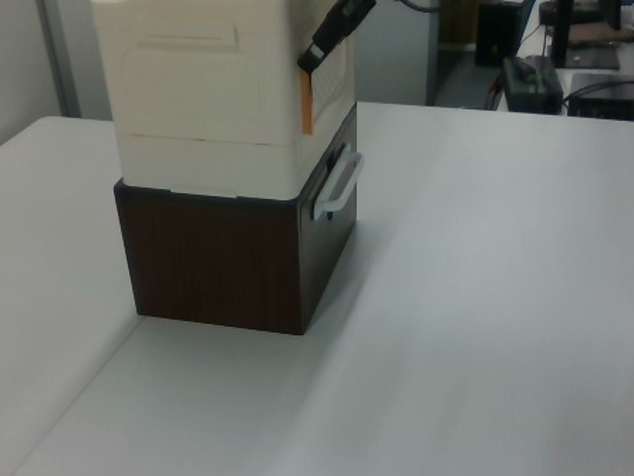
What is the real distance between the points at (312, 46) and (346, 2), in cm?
7.1
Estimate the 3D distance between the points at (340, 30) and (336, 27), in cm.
0.6
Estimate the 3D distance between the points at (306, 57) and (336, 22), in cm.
7.1
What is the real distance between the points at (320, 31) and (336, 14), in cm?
3.4
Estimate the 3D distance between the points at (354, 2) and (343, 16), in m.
0.024
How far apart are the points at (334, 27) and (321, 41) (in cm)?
3.0
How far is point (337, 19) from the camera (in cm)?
95.5
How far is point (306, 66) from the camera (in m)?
1.026
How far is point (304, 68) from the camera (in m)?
1.034
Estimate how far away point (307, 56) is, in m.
1.019
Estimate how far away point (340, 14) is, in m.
0.949
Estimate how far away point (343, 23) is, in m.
0.954
